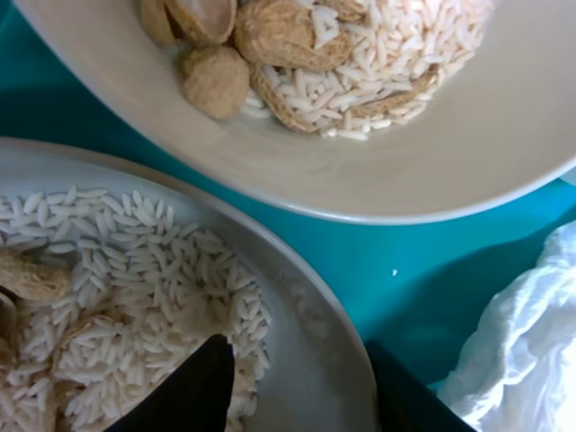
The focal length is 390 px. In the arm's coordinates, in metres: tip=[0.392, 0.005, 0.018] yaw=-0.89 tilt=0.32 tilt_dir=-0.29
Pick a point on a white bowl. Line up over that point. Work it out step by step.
White bowl: pixel (574, 61)
Spot straight below the gripper: (292, 354)
Offset right in the image: about 0.055 m
Offset up in the image: about 0.068 m
Image right, in the arm's axes = (cos(yaw), sin(yaw)) = (cos(-0.89), sin(-0.89)) = (0.629, -0.777)
Image up, in the arm's axes = (-sin(yaw), cos(yaw)) = (0.777, 0.629)
Move = offset right * image right + offset up * image up = 0.055 * (0.629, -0.777) + 0.068 * (0.777, 0.629) = (0.087, 0.000) m
Target = tip + move = (0.392, 0.005) + (0.087, 0.000) = (0.479, 0.005) m
Length of the move = sqrt(0.087^2 + 0.000^2) = 0.087 m
Lined up before moving (within 0.02 m)? 0.087 >= 0.02, so no
